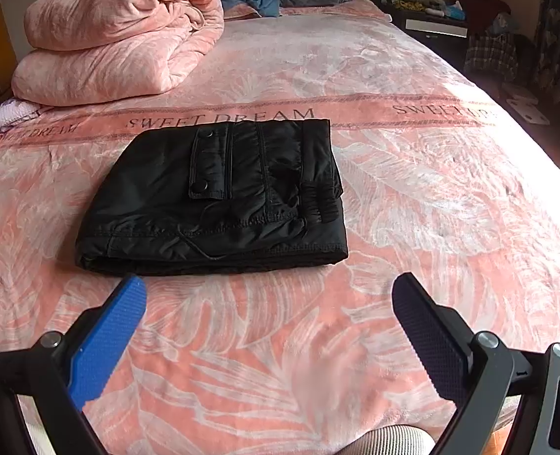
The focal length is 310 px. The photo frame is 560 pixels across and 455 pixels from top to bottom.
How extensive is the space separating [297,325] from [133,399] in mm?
190

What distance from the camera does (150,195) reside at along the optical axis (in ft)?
1.15

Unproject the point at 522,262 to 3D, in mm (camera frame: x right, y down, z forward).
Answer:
(338, 60, 325)

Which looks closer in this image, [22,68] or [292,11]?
[22,68]

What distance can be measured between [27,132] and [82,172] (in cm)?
42.4

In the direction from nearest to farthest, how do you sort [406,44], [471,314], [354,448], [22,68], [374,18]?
1. [354,448]
2. [471,314]
3. [22,68]
4. [406,44]
5. [374,18]

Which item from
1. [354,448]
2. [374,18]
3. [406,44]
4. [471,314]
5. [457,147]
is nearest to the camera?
[354,448]

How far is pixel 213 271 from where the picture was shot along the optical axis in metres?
0.35

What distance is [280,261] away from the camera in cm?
33.5

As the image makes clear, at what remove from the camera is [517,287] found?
11.88 inches

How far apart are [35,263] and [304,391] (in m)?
0.42

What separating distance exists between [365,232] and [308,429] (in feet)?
0.80

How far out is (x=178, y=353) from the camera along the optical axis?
289mm

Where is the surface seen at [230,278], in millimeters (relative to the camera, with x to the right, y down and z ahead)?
(-58, 60, 352)

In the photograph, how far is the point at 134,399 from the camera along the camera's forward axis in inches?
9.76

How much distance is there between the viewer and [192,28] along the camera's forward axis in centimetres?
80.8

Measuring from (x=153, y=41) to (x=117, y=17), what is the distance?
129 mm

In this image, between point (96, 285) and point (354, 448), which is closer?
point (354, 448)

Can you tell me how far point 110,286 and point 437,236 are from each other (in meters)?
0.43

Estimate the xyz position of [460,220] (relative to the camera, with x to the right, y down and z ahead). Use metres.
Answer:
(0.257, -0.004, 0.379)

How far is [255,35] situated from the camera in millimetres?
976

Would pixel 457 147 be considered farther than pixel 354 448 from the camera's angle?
Yes

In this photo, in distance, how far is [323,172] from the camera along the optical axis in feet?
1.09
